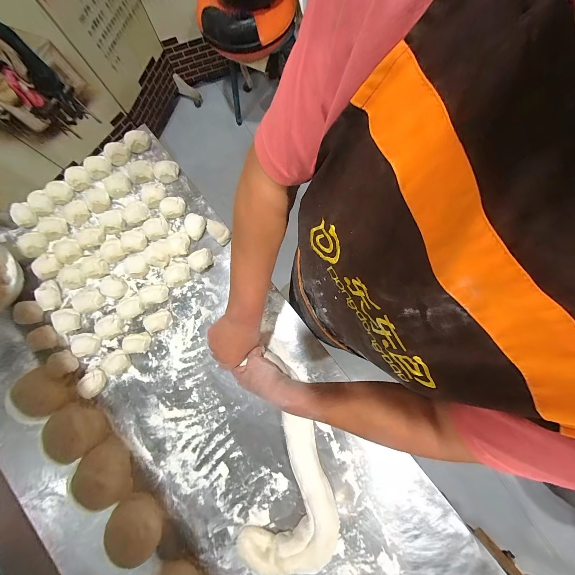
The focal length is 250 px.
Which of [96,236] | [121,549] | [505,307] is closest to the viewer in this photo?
[505,307]

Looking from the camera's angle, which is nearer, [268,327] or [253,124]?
[268,327]

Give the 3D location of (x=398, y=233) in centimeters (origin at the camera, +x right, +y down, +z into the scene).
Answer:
(7.8, -3.8, 17.6)

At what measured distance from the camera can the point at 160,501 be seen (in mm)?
484

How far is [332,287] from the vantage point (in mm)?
292

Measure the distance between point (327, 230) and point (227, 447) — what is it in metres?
0.49

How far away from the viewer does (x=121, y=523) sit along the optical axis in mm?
452

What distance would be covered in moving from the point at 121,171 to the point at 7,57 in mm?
579

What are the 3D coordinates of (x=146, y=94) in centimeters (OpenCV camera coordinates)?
(-67.6, -92.5, 119.8)

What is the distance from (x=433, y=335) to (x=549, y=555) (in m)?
1.82

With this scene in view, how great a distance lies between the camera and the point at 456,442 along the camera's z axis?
254 mm

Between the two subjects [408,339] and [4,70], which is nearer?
[408,339]

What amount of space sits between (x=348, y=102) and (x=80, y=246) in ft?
2.02

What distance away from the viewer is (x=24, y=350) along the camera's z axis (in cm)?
52.5

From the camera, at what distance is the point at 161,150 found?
607 millimetres

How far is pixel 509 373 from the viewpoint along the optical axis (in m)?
0.17

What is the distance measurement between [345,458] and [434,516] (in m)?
0.20

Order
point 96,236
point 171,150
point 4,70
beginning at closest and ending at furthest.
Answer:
1. point 96,236
2. point 4,70
3. point 171,150

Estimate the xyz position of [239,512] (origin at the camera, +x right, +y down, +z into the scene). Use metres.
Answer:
(-0.093, 0.438, 0.487)

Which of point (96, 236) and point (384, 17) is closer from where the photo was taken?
point (384, 17)

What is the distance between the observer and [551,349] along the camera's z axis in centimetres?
13.9

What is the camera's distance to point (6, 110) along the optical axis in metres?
0.79

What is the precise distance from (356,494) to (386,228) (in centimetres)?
54.4
